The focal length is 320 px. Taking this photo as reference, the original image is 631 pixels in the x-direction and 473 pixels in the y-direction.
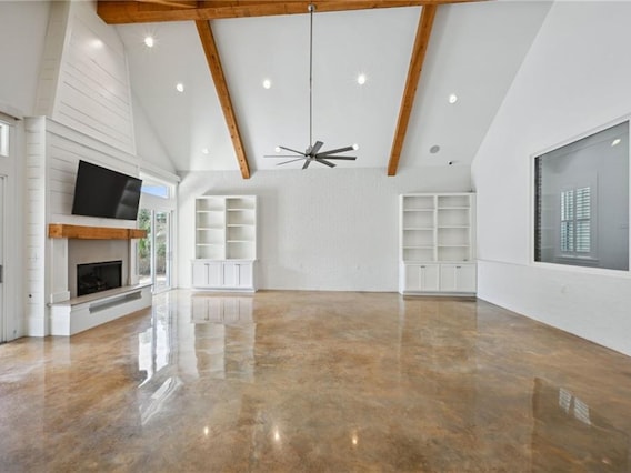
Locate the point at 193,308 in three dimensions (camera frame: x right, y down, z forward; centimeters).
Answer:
(-239, 140, 623)

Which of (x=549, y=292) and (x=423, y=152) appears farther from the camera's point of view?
(x=423, y=152)

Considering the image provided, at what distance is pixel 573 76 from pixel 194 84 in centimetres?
641

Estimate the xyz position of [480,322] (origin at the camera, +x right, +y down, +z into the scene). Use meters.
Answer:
(2.70, 1.41, 5.42)

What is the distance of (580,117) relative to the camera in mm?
4818

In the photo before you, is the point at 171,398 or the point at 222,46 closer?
the point at 171,398

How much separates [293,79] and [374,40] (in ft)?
5.30

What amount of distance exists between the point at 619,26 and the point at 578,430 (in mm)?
4804

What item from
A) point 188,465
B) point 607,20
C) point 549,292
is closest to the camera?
point 188,465

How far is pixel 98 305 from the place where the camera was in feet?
16.5

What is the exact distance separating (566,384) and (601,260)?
7.67 ft

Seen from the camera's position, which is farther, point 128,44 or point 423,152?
point 423,152

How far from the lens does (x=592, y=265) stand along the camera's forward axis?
15.4ft

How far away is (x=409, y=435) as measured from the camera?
2.27 meters

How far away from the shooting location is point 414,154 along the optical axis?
800 centimetres

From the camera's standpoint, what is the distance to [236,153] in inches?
314

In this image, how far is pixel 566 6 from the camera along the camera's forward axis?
16.5ft

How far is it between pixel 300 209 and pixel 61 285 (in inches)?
211

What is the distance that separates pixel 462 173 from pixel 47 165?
842cm

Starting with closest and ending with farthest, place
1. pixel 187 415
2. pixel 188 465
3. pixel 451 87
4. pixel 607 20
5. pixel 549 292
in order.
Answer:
1. pixel 188 465
2. pixel 187 415
3. pixel 607 20
4. pixel 549 292
5. pixel 451 87

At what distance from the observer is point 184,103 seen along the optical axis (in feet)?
22.2

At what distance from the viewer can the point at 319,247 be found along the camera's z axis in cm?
848

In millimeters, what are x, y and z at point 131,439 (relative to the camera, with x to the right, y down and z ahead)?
(-1251, 1377, 2145)
